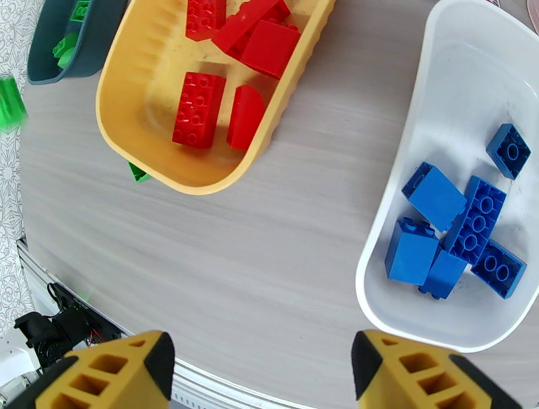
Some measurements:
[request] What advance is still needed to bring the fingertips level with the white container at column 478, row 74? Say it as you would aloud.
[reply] one hundred thirty-two millimetres
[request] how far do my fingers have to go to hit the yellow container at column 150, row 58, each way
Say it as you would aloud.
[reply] left by one hundred fifteen millimetres, up by one hundred eight millimetres, forward by two hundred ten millimetres
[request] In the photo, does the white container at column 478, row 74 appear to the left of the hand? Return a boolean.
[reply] false
